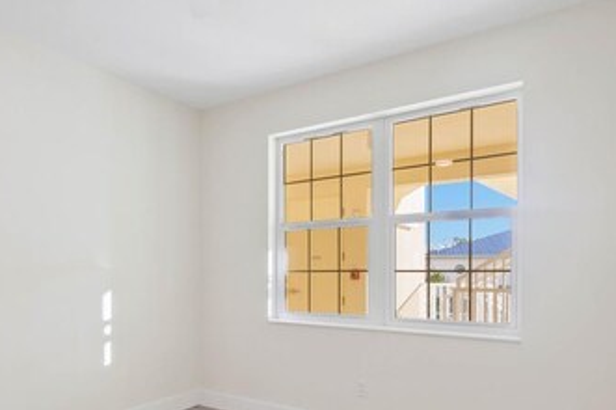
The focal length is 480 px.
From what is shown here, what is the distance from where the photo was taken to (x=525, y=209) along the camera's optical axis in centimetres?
291

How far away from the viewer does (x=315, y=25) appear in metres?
3.00

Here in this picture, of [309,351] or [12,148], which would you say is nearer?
[12,148]

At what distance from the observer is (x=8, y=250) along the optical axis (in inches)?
105

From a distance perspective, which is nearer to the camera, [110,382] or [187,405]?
[110,382]

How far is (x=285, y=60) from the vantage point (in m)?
3.46

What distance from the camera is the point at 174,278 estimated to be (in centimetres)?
388

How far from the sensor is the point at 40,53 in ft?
9.90

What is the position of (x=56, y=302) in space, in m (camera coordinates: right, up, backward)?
(-1.67, -0.65, -2.91)

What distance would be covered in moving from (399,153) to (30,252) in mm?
2563

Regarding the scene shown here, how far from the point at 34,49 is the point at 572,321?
354cm

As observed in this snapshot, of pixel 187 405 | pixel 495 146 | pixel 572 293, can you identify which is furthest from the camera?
pixel 187 405

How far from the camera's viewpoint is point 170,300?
12.5 feet

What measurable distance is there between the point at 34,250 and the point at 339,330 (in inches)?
84.4

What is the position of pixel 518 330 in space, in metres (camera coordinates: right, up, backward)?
(1.21, -0.76, -2.91)

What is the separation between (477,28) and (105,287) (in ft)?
9.62

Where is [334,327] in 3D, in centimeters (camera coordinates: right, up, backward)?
(17, -91, -345)

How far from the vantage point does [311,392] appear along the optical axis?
11.3ft

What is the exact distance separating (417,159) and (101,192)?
7.35ft

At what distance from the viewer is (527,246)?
2.87 meters

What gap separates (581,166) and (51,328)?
325cm

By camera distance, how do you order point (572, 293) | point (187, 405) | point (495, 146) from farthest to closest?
1. point (187, 405)
2. point (495, 146)
3. point (572, 293)

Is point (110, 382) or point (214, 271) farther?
point (214, 271)
